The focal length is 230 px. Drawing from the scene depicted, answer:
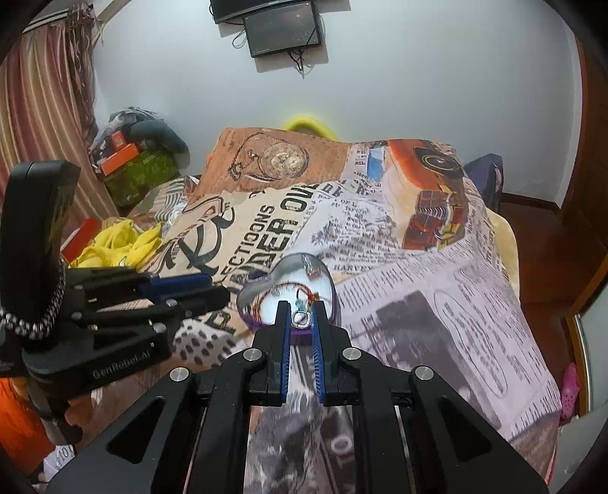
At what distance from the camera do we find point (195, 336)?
8.92 inches

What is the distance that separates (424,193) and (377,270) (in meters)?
0.30

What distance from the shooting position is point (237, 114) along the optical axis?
1289 mm

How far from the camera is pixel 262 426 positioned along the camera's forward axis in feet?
0.49

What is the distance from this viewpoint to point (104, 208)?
1.36 m

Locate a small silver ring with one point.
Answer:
(300, 318)

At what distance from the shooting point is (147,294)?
14.3cm

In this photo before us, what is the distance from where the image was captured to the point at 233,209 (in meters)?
0.38

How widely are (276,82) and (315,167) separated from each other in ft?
3.16

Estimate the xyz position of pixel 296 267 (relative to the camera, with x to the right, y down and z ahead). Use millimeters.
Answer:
(0, 19, 268)

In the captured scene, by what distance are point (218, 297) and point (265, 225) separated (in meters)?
0.20

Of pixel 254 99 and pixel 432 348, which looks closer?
pixel 432 348

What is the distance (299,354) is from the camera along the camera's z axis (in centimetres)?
20.2

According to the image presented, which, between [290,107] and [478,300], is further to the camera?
[290,107]

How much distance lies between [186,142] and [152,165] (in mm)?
309

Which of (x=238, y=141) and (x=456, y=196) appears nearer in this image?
(x=456, y=196)

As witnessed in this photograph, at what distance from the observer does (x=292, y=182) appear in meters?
0.52

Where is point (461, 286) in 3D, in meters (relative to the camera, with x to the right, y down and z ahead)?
(0.183, 0.039, 0.211)
